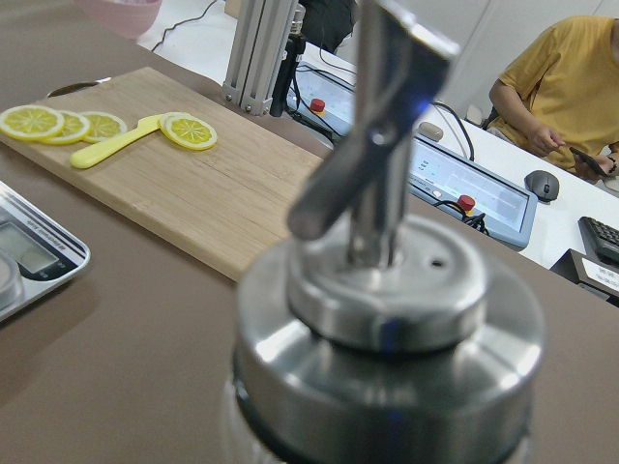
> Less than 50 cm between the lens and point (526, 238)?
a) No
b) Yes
a
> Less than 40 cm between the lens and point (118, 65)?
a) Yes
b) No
b
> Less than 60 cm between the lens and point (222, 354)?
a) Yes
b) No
a
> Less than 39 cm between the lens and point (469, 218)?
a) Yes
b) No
b
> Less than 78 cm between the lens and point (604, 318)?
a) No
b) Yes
b
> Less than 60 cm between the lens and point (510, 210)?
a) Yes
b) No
b
